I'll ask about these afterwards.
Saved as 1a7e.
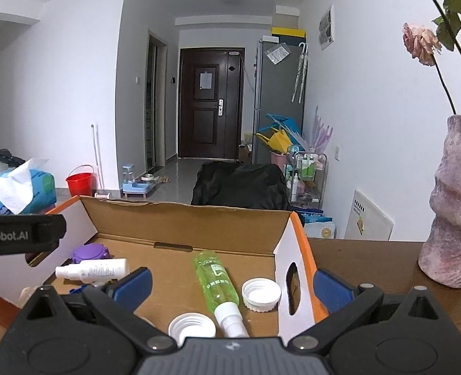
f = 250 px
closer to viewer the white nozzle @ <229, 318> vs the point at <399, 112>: The white nozzle @ <229, 318>
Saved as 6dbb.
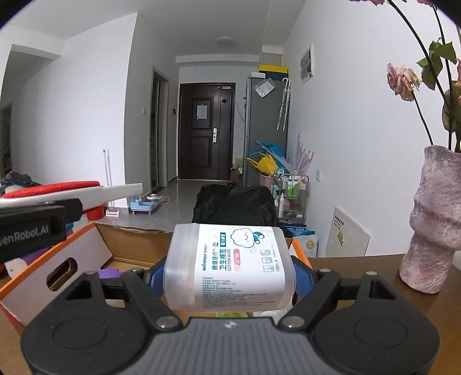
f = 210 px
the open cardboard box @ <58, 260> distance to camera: 208 mm
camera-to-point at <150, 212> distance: 2580 mm
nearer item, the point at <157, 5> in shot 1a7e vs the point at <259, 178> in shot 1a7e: The point at <259, 178> in shot 1a7e
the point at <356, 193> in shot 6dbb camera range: 990 mm
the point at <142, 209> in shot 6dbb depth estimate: 2518 mm
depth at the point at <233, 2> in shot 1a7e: 3029 mm
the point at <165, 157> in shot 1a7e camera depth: 3793 mm
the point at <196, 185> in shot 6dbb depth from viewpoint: 4055 mm
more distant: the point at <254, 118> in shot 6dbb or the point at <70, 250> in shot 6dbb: The point at <254, 118> in shot 6dbb
